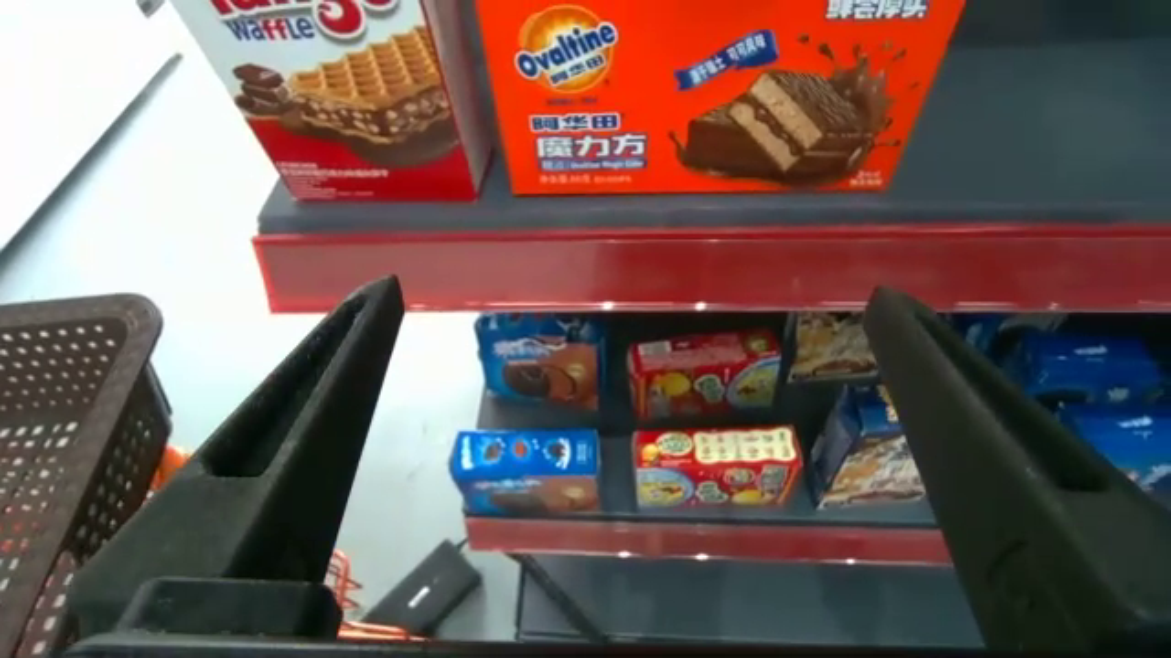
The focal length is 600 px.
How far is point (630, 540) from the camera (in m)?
0.61
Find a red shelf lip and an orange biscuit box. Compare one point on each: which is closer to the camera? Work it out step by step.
Red shelf lip: at (1018, 265), depth ≈ 25.7 cm
Orange biscuit box: at (668, 94), depth ≈ 23.2 cm
Depths: 23.2 < 25.7
Closer: orange biscuit box
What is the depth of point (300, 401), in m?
0.09
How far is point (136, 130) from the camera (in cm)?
184.6
